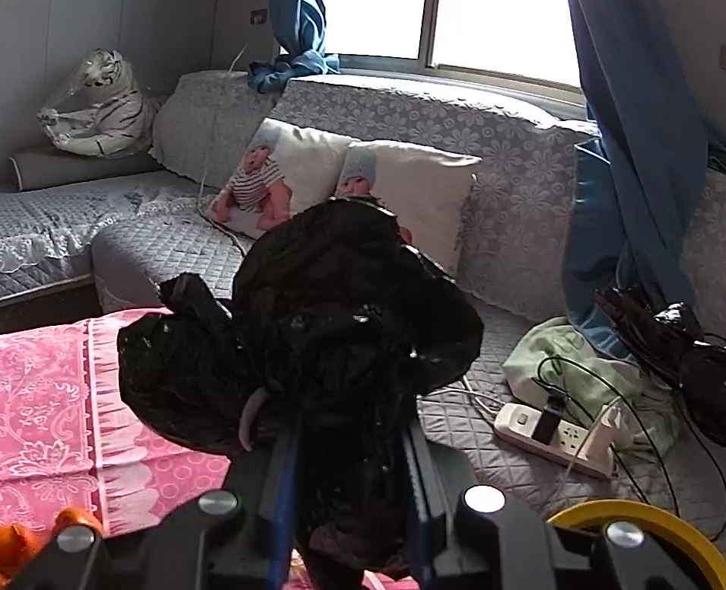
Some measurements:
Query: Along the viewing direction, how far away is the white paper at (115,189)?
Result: No white paper visible.
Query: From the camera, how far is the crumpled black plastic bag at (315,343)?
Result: About 111mm.
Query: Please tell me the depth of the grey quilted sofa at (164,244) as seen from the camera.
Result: About 1181mm.
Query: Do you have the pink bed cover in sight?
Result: Yep.
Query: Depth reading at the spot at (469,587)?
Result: About 63mm.
